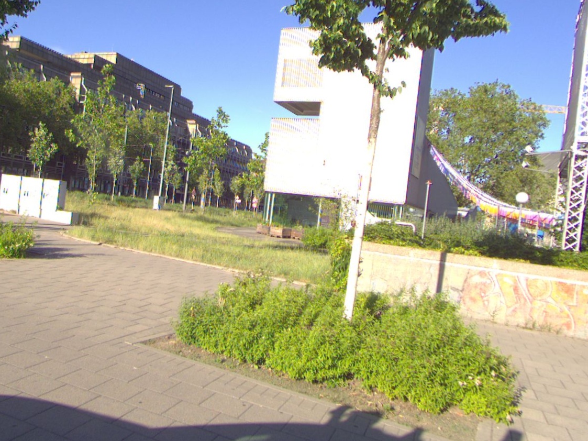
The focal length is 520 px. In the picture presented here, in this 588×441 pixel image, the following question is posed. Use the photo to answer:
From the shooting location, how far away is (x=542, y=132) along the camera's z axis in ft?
252

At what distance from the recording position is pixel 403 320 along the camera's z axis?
5659 millimetres

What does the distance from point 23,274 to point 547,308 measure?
765 cm

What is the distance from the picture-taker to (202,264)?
1037cm

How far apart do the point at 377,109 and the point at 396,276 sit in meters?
4.23

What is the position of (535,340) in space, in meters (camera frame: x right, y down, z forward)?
(3.18, 1.54, 7.52)

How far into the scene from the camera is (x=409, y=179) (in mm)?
33115

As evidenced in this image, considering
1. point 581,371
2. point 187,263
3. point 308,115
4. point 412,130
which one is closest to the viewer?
point 581,371

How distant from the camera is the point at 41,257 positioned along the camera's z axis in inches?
336

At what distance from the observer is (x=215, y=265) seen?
34.3 ft

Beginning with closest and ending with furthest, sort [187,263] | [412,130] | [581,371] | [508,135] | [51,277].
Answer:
[581,371] < [51,277] < [187,263] < [412,130] < [508,135]

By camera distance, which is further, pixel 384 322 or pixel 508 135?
pixel 508 135

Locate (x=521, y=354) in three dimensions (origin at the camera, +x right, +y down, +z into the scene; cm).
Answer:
(261, 151, 655)

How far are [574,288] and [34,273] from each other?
7831mm

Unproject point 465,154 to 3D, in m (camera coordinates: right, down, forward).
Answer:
(21.60, -8.20, 70.52)

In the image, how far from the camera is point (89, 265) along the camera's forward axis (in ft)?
27.5

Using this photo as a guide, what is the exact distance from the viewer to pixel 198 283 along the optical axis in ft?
26.5

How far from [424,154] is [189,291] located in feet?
106

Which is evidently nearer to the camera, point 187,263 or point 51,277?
point 51,277

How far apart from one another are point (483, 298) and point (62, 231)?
10838 mm

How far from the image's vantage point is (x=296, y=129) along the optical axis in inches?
1387

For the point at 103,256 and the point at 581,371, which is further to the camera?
the point at 103,256

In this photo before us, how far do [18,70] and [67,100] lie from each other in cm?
7241
